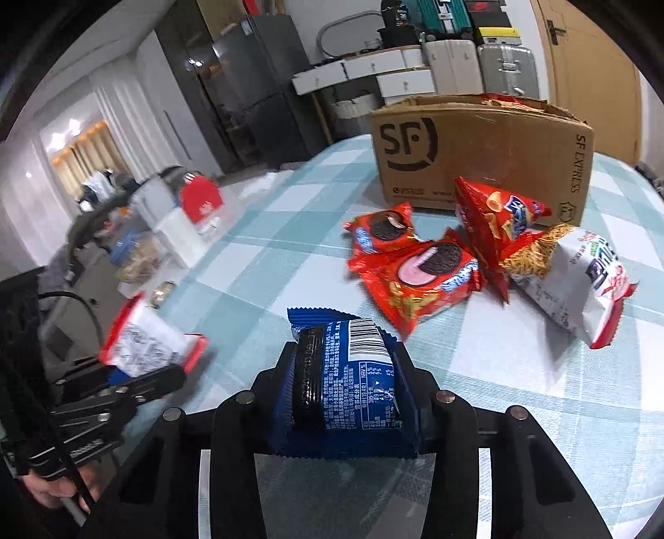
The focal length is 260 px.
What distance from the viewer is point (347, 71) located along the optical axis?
1.314m

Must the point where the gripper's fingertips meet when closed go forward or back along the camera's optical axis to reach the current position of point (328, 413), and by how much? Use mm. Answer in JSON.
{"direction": "back", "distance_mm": 48}

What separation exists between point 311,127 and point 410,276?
87.09 inches

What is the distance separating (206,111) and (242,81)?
74.6 centimetres

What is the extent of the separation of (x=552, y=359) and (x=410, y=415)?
120mm

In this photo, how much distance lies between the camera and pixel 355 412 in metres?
0.081

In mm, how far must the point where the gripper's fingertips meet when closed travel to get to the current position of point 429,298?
68

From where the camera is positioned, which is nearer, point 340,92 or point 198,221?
point 198,221

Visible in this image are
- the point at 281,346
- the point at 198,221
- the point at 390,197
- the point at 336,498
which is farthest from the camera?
the point at 198,221

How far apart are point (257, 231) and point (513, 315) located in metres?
0.313

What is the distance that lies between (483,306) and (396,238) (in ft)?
0.277

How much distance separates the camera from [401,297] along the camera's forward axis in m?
0.164

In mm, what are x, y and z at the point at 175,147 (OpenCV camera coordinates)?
(-2269, -1885, 2533)

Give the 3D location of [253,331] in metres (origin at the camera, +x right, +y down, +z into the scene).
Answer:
(-0.076, 0.039, 0.207)

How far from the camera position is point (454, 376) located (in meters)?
0.135

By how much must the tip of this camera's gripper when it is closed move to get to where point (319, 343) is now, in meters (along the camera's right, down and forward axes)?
(-0.011, -0.012, -0.022)

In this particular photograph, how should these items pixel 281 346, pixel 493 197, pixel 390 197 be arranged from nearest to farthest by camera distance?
pixel 493 197 < pixel 281 346 < pixel 390 197

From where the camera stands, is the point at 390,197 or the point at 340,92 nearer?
the point at 390,197

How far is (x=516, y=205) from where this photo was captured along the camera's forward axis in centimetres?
14.0

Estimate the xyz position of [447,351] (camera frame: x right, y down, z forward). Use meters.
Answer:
(0.066, 0.042, 0.148)

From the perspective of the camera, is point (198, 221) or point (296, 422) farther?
point (198, 221)

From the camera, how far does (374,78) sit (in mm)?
1377

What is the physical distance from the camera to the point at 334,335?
111 mm

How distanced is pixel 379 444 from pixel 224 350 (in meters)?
0.171

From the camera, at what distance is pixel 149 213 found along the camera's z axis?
0.707 metres

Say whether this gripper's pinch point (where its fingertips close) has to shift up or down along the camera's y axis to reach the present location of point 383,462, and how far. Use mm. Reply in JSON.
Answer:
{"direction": "down", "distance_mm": 59}

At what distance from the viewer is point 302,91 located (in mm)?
1547
